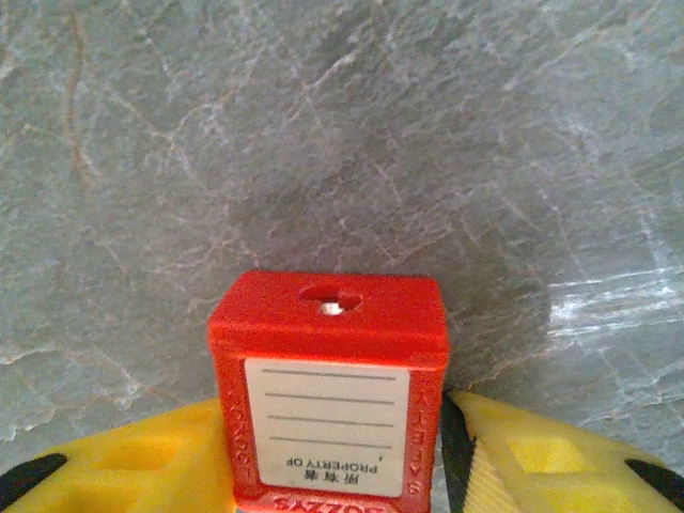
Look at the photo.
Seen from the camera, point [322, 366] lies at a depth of 69 millimeters.
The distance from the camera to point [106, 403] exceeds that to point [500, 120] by 37 millimeters.
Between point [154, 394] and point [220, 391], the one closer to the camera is point [220, 391].
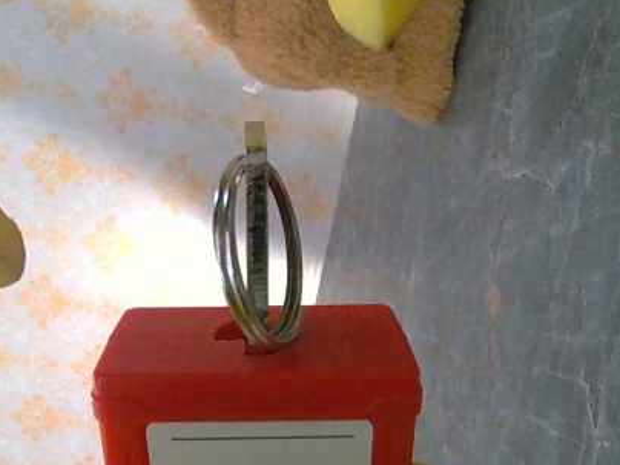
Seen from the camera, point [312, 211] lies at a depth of 623 millimeters.
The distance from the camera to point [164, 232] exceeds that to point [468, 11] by 233 millimeters.
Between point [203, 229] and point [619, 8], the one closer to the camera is point [619, 8].
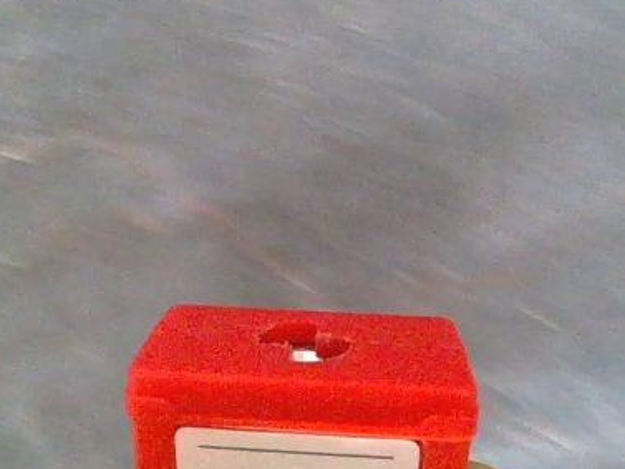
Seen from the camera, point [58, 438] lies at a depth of 143 millimeters.
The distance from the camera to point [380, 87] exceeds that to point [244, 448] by 52 millimeters.
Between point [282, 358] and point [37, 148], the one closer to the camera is point [282, 358].
